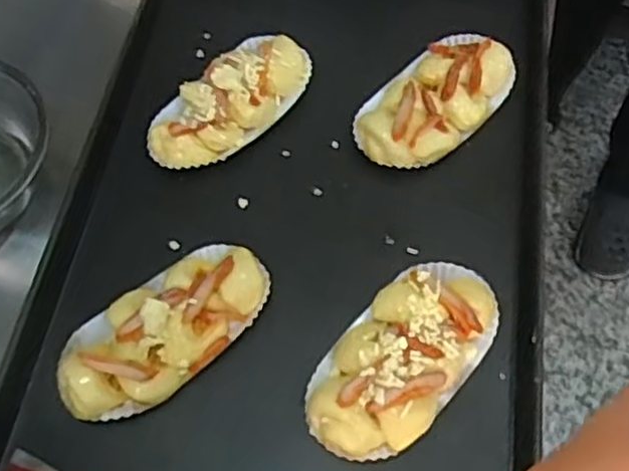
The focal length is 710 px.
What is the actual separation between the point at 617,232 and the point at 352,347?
1104 millimetres

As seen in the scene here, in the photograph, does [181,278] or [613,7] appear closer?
[181,278]

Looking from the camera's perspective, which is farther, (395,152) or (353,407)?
(395,152)

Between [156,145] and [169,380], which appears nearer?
[169,380]

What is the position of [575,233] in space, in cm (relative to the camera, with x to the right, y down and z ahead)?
(57.0, -0.4, 153.9)

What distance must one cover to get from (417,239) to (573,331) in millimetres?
935

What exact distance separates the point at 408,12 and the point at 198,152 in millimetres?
295

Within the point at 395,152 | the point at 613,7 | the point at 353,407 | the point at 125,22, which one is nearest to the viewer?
the point at 353,407

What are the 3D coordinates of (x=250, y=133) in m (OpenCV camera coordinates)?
(-0.060, -0.097, 0.667)

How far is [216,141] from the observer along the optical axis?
2.119 feet

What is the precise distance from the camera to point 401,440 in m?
0.51

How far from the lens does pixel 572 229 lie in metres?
1.55

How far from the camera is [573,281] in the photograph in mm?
1472

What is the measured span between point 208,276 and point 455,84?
11.15 inches

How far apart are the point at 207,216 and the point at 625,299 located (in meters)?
1.13

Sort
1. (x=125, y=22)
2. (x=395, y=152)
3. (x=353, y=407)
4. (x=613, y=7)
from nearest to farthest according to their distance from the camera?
1. (x=353, y=407)
2. (x=395, y=152)
3. (x=125, y=22)
4. (x=613, y=7)

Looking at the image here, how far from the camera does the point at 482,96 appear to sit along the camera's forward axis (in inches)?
26.06

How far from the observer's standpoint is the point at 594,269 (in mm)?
1461

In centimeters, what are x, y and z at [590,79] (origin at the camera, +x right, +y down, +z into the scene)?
(68.4, -38.6, 174.4)

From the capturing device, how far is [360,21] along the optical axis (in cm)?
77.8

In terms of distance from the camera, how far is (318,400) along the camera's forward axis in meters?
0.52

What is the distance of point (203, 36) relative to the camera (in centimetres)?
74.0

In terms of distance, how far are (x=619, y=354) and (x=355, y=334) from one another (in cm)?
105.3
